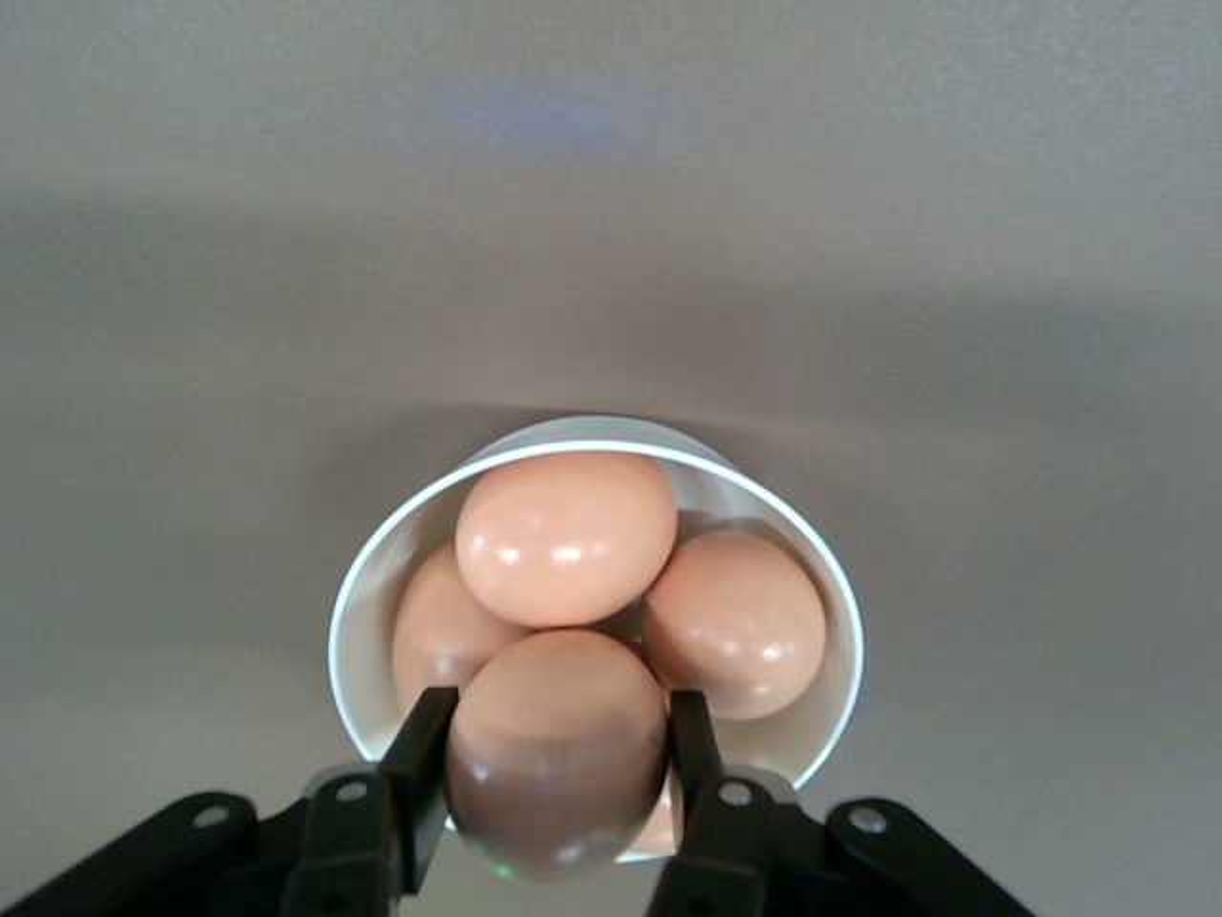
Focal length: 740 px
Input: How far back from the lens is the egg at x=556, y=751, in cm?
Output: 12.8 cm
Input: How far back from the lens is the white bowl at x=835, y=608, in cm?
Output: 16.8 cm
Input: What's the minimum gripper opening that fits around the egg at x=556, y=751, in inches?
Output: 1.6 in
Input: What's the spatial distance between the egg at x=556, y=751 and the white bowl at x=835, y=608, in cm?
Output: 7.4 cm
